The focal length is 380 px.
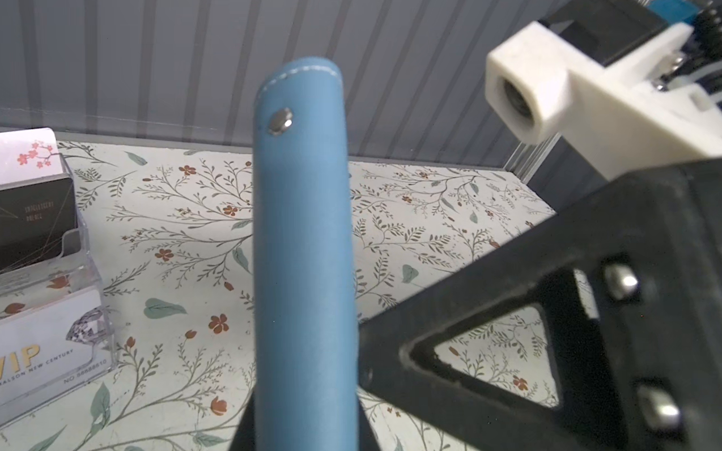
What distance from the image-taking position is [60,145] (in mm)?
359

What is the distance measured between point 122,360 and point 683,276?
29.3 cm

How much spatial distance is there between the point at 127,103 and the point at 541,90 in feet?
1.501

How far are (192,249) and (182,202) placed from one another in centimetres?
6.4

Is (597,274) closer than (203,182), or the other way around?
(597,274)

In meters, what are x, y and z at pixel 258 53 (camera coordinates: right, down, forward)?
(-0.131, -0.204, 0.452)

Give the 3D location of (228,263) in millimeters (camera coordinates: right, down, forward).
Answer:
(-126, 32, 348)

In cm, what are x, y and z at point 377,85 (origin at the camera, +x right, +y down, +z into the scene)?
(2.2, -19.7, 56.6)

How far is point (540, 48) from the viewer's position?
0.459 feet

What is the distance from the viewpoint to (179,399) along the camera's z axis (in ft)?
0.828

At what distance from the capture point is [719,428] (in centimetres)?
8.3

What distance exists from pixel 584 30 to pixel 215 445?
0.278 m

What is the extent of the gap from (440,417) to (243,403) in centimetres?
20.7

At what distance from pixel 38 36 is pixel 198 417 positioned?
1.267ft

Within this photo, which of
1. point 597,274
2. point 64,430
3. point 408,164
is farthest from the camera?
point 408,164

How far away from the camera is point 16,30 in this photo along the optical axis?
322 mm

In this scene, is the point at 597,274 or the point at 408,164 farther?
the point at 408,164

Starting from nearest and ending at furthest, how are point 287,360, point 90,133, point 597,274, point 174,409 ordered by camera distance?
point 287,360, point 597,274, point 174,409, point 90,133

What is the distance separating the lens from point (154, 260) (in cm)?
31.6

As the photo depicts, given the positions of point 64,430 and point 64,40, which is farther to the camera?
point 64,40

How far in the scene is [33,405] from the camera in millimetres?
210

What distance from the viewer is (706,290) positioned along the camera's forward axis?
0.280 ft

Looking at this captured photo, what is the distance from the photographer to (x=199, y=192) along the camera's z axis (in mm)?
398
